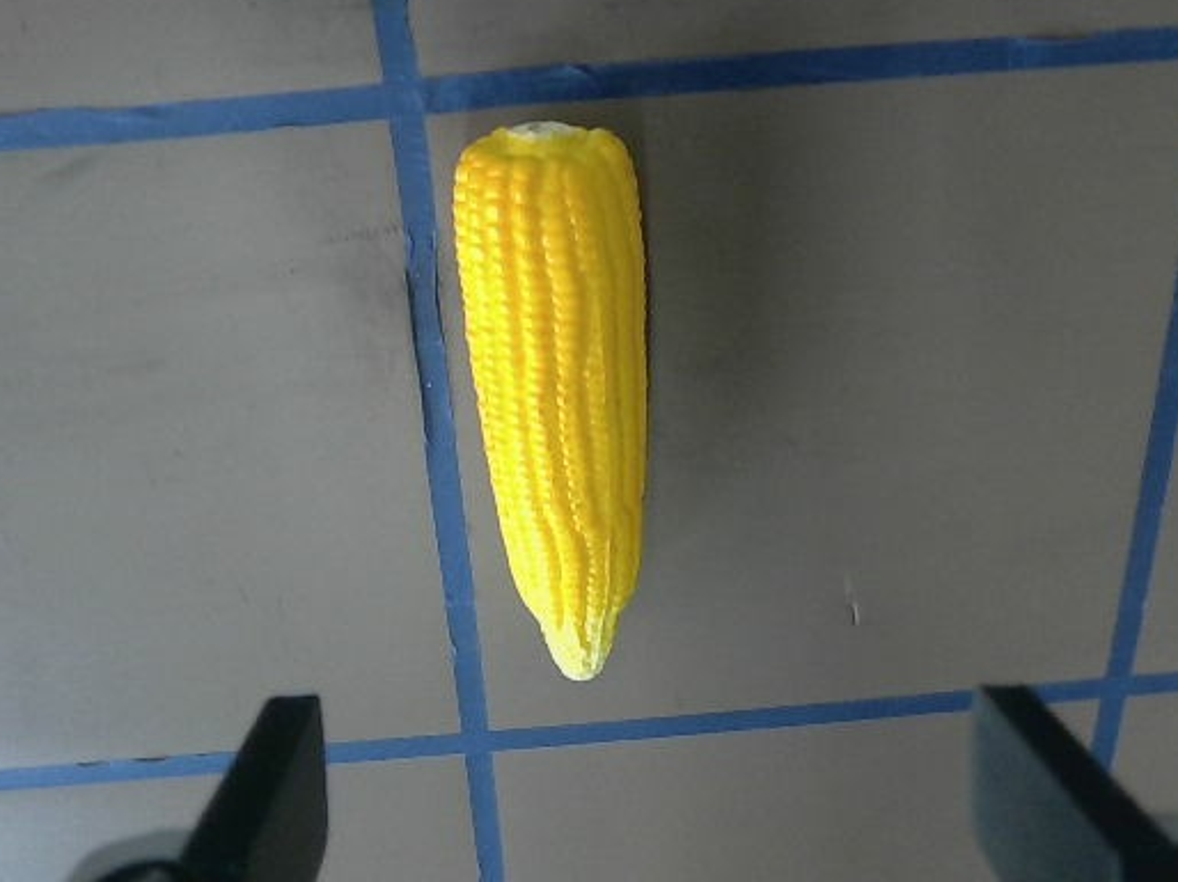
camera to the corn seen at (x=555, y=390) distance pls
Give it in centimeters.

28.5

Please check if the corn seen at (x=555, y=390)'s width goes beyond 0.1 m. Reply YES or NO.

NO.

